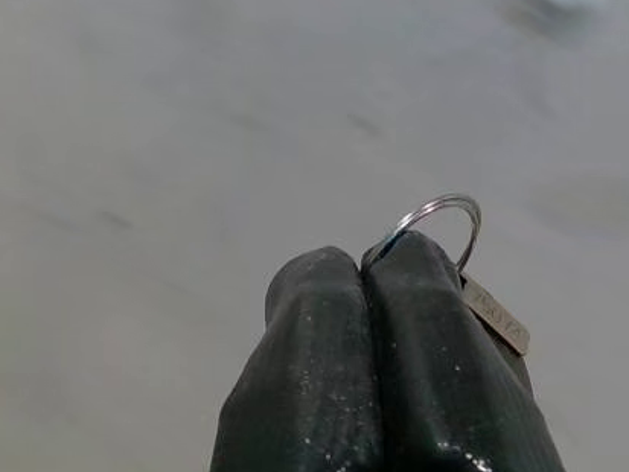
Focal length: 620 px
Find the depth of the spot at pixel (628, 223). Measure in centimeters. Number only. 43.6
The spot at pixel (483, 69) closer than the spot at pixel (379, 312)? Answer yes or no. No.
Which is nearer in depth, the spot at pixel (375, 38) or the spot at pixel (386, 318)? spot at pixel (386, 318)
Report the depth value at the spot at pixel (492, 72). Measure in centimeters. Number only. 43.8
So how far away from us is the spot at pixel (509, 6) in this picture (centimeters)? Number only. 42.7
